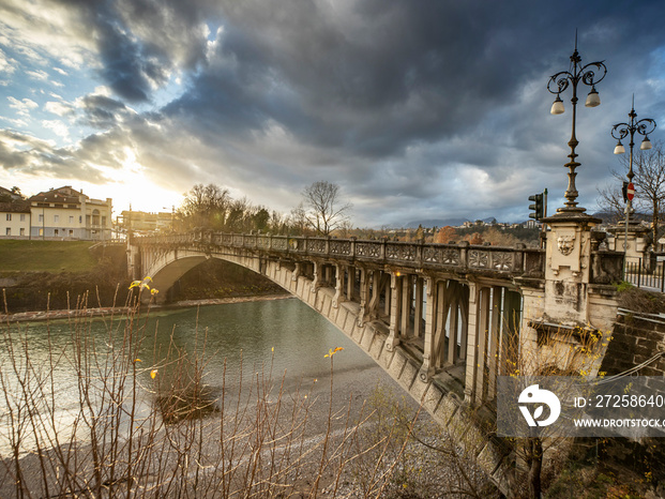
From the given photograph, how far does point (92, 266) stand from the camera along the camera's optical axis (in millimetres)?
42668

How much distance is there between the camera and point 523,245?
33.4 ft

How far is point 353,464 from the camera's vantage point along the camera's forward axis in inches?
535

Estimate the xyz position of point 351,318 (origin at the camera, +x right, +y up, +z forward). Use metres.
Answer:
(0.92, -3.34, 16.19)

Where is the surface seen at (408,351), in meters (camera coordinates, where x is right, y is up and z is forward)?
(3.15, -4.26, 13.98)

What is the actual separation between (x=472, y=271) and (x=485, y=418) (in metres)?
4.78

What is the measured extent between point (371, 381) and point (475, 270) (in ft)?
41.8

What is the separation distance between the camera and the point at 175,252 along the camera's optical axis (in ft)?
112

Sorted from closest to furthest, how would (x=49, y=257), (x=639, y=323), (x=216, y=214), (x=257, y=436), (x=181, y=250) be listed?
(x=257, y=436), (x=639, y=323), (x=181, y=250), (x=49, y=257), (x=216, y=214)

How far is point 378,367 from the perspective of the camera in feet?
75.2

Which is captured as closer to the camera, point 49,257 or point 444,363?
point 444,363

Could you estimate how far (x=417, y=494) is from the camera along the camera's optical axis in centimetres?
1210

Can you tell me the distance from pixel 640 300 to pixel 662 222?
16661 millimetres

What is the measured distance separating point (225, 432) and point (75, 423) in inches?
438

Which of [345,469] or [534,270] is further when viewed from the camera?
[345,469]

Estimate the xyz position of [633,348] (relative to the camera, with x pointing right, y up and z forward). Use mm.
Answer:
(7223, -2384, 8162)

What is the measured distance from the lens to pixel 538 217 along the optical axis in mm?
9849

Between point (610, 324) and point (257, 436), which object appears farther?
point (610, 324)

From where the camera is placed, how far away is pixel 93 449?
3450mm

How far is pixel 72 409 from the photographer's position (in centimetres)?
1533

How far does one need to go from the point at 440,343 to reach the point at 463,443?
3.37m

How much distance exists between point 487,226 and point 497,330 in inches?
1039

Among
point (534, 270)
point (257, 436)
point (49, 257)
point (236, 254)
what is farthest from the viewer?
point (49, 257)
